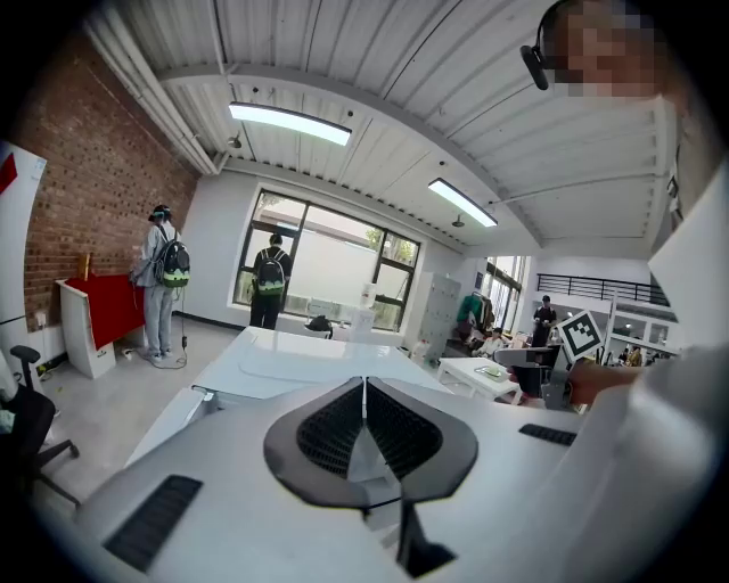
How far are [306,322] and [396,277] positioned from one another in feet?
7.385

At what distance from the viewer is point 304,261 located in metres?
3.158

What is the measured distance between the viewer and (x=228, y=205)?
235.2 centimetres

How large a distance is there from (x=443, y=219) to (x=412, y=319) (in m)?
2.180

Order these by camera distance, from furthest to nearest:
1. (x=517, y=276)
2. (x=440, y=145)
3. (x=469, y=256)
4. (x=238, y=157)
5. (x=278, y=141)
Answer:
(x=517, y=276) → (x=469, y=256) → (x=238, y=157) → (x=278, y=141) → (x=440, y=145)

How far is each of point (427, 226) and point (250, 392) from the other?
4011 mm

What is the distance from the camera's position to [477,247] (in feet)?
11.936

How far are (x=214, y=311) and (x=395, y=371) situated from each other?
3416mm

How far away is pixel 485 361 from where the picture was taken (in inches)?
61.25

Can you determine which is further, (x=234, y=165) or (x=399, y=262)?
(x=399, y=262)

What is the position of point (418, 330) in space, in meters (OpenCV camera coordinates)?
(1.109, 0.759, 3.399)

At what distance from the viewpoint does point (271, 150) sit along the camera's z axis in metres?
2.010

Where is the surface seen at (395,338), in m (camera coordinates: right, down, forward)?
(0.690, 0.989, 3.680)

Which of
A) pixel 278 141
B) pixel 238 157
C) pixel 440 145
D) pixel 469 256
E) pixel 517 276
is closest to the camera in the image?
pixel 440 145

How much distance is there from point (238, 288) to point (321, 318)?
1.718m

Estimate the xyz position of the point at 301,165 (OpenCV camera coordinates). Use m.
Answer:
(-1.038, -2.117, 2.369)

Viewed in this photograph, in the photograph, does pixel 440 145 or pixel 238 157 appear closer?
pixel 440 145

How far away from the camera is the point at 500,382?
1093 millimetres

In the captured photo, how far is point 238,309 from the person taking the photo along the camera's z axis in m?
2.625

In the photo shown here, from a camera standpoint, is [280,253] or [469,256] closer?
[280,253]

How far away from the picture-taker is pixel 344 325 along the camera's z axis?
3.180m

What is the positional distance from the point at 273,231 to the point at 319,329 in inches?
79.23

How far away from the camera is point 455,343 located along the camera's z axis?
3992 millimetres
